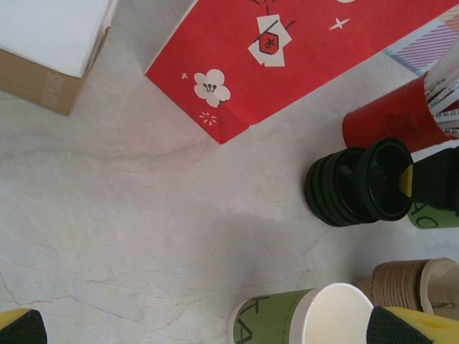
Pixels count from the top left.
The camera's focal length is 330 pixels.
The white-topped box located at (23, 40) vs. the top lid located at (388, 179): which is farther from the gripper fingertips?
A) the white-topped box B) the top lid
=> B) the top lid
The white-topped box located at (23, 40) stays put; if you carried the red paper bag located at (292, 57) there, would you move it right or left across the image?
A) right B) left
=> B) left
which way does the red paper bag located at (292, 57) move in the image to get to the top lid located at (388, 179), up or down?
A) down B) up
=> A) down
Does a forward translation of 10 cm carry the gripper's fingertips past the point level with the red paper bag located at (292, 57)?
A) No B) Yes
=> A) No
